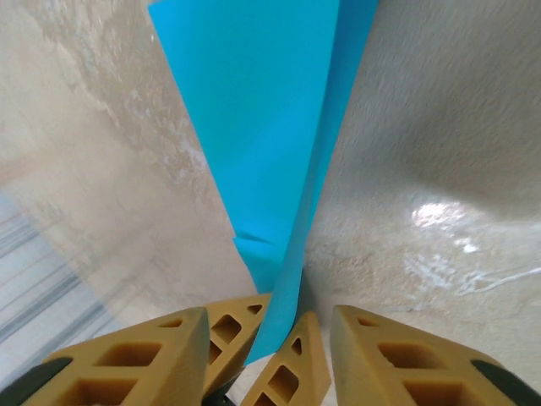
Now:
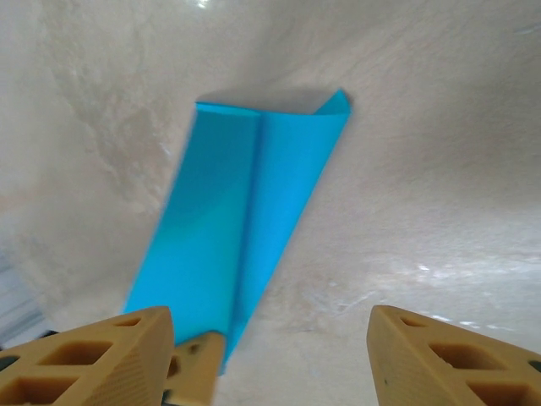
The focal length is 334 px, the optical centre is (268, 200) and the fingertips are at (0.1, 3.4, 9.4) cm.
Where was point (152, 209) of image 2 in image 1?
[167, 157]
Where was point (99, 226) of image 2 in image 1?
[110, 186]
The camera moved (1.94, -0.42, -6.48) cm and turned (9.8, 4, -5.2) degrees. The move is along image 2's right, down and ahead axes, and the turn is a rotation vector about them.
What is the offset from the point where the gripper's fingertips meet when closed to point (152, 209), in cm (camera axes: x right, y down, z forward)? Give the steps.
In image 1: (167, 157)
Lens distortion: small
Corrected for the turn = (167, 157) rotated by (-9.8, -4, 5.2) degrees = (144, 204)
Parallax in x = 144 - 152 = -8 px, too small to triangulate
Estimated depth ≈ 23.3 cm
Right of the camera = (x - centre x) · depth / focal length = (152 - 268) · 23.3 / 334 = -8.1 cm
Down from the camera = (y - centre y) · depth / focal length = (209 - 200) · 23.3 / 334 = 0.6 cm
Offset = (right, down, depth) - fingertips = (-8.1, 0.6, 23.3) - (0.1, 3.4, 9.4) = (-8.2, -2.8, 13.9) cm
Would closing now pinch that exact spot? no
